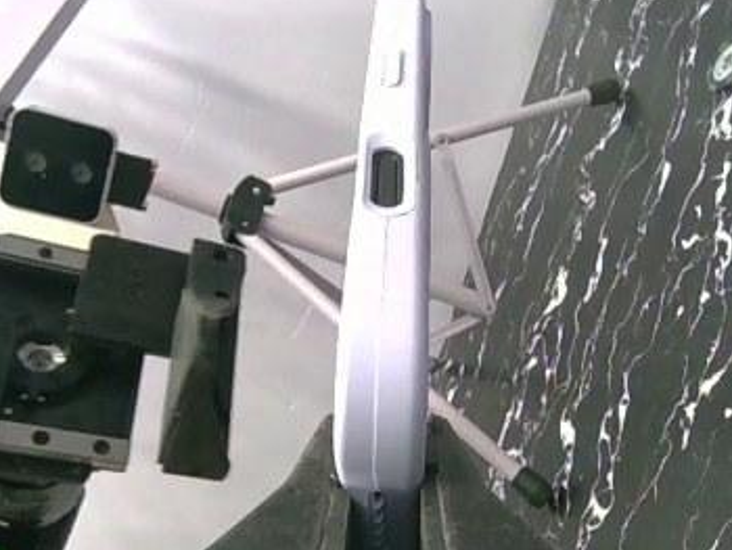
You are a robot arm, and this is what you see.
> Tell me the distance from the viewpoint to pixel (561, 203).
around 28.2 inches
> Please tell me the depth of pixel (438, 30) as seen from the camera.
around 38.1 inches
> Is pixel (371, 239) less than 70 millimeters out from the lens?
no
